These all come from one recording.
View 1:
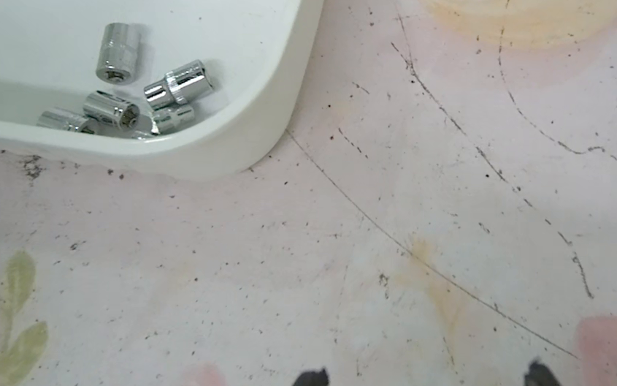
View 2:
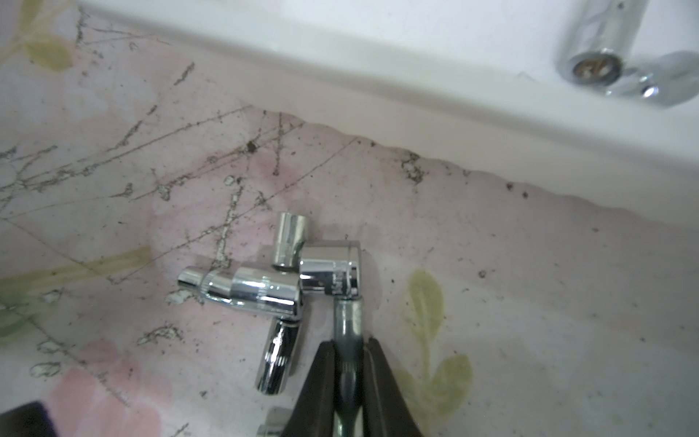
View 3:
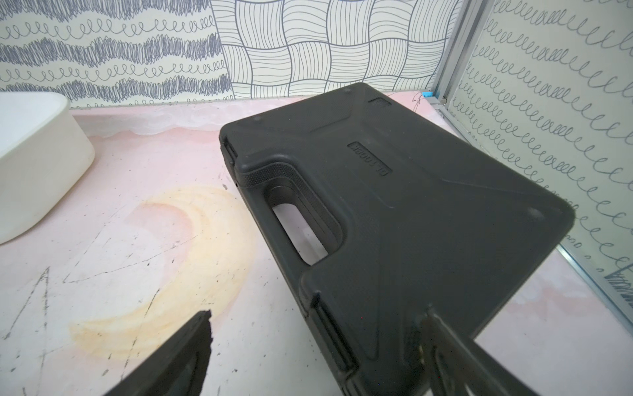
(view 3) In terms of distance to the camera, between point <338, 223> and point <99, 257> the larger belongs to point <99, 257>.
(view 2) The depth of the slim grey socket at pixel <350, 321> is 0.090 metres.
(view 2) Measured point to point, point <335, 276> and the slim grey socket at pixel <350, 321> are 0.017 metres apart.
